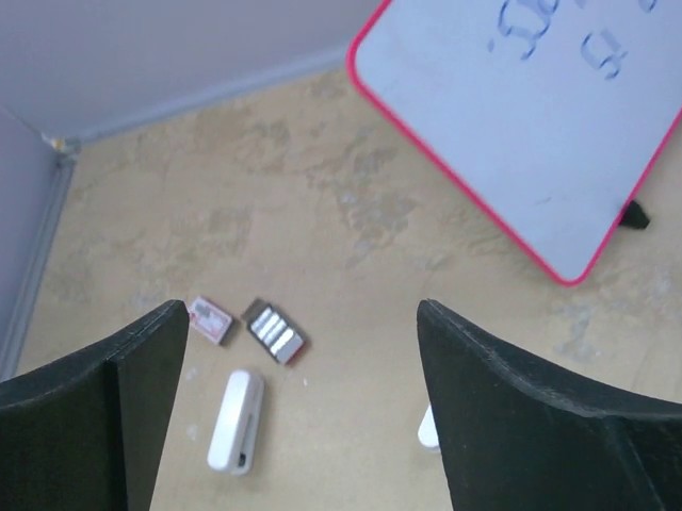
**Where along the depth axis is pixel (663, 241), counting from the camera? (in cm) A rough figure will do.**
46 centimeters

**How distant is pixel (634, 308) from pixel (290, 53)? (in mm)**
579 millimeters

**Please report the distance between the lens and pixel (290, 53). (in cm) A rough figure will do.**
72 centimeters

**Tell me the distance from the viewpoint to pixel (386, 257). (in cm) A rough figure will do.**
54 centimeters

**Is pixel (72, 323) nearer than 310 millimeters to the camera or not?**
nope

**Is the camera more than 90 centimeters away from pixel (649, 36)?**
nope

